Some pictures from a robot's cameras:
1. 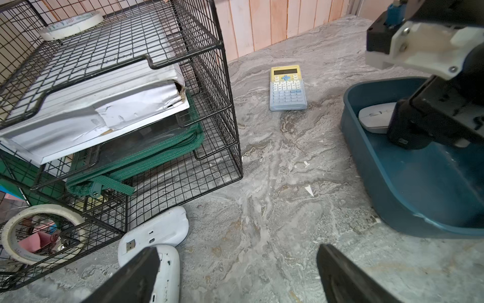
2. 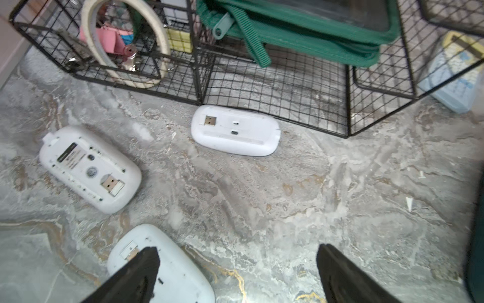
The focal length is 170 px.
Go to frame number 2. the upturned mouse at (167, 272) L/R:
Left
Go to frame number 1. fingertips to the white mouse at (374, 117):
35 cm
